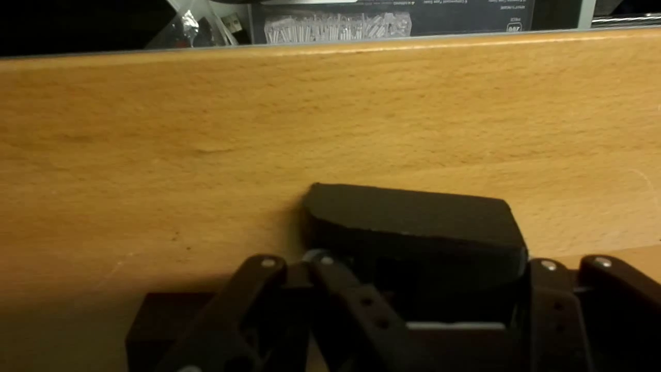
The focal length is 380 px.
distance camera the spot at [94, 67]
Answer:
14.6 centimetres
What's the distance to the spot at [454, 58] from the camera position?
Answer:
16.4 centimetres
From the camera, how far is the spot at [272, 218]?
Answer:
17.9 centimetres
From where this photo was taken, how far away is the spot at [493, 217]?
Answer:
14.7 centimetres
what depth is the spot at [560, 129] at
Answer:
18.4 centimetres
